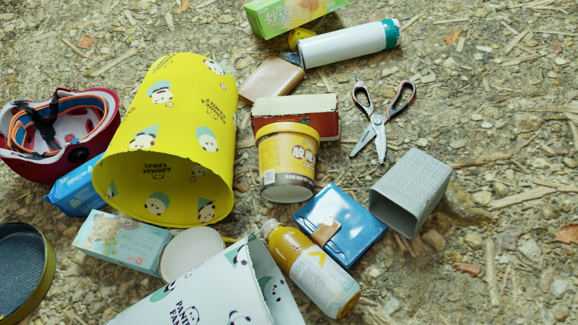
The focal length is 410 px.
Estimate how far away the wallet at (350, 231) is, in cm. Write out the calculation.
Edge pixels: (311, 198), (367, 250)
True span across the view ≈ 13.0 cm
Span in pixels = √((367 − 311)² + (250 − 198)²) = 76 px
Distance from the camera = focal length × true span ÷ span in pixels = 410 × 13.0 ÷ 76 = 70.1 cm
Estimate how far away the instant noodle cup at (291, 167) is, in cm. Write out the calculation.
Edge pixels: (287, 121), (287, 203)
True span across the view ≈ 14.6 cm
Span in pixels = 203 − 121 = 82 px
Distance from the camera = focal length × true span ÷ span in pixels = 410 × 14.6 ÷ 82 = 73.0 cm
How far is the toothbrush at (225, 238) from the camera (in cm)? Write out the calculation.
Edge pixels: (169, 231), (266, 244)
True span across the view ≈ 17.6 cm
Span in pixels = √((266 − 169)² + (244 − 231)²) = 98 px
Distance from the camera = focal length × true span ÷ span in pixels = 410 × 17.6 ÷ 98 = 73.6 cm
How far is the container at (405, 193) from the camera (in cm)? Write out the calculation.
Edge pixels: (432, 156), (385, 224)
True span across the view ≈ 13.6 cm
Span in pixels = √((432 − 385)² + (224 − 156)²) = 83 px
Distance from the camera = focal length × true span ÷ span in pixels = 410 × 13.6 ÷ 83 = 67.2 cm
